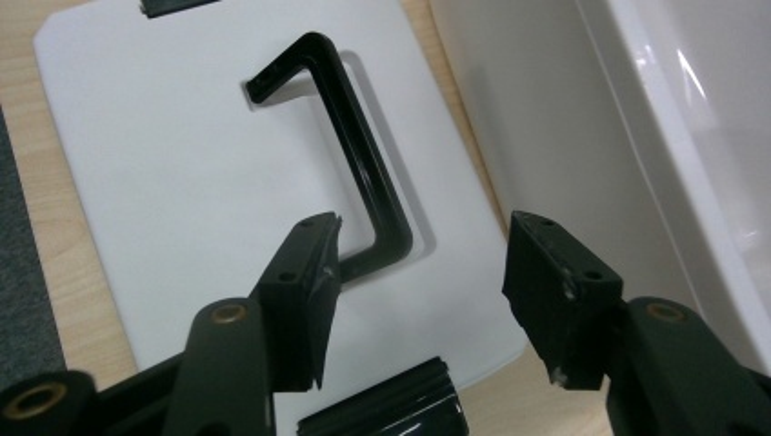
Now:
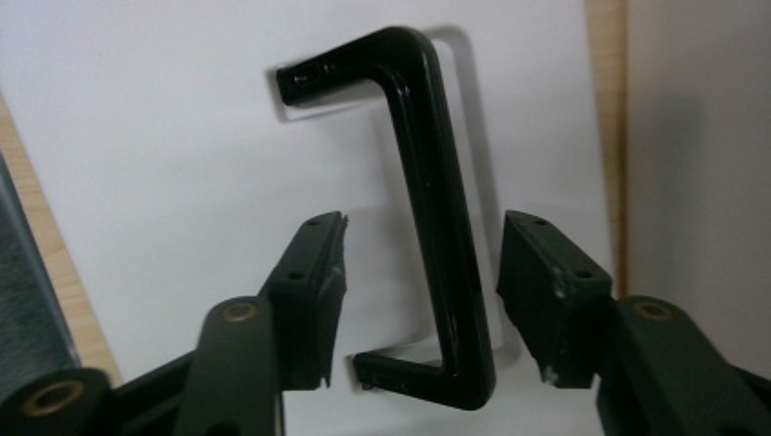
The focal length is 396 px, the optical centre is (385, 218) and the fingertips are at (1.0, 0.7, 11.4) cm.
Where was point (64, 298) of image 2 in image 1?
[57, 298]
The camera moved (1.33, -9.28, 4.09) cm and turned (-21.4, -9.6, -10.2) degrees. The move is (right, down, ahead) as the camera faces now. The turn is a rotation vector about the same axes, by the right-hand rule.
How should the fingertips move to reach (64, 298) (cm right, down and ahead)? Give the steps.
In image 1: (57, 298)
Lens distortion: small
Without the rotation = (57, 298) rotated by (21.4, 9.6, 10.2) degrees = (156, 99)
Shift in y = 99 - 298 = -199 px
Pixels from centre = 99 - 218 = -119 px
Depth = (focal length · move down - pixels from centre · move ahead) / shift = (396 · (-9.28) - (-119) · 4.09) / (-199) = (-3674.88 - (-486.71)) / (-199) = -3188.17 / (-199) = 16.0 cm
Right of the camera = (x - centre x) · depth / focal length = (64 - 385) · 16.0 / 396 = -13.0 cm
Down from the camera = (y - centre y) · depth / focal length = (298 - 218) · 16.0 / 396 = 3.2 cm
Offset = (right, down, depth) - fingertips = (-13.0, 3.2, 16.0) - (1.0, 0.7, 11.4) = (-14.0, 2.5, 4.6) cm
Between the fingers? no
